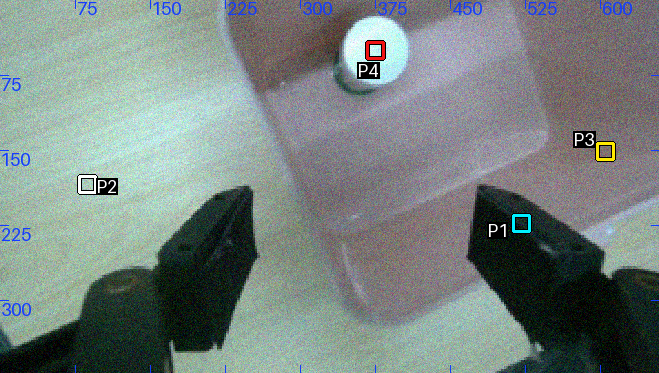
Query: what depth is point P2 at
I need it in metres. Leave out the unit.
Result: 0.240
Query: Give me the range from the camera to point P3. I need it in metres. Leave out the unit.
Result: 0.229
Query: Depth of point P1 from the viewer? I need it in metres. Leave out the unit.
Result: 0.079
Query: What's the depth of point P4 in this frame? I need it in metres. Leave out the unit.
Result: 0.203
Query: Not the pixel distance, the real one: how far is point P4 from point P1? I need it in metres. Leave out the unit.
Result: 0.155
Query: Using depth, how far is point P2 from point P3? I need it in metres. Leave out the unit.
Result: 0.363
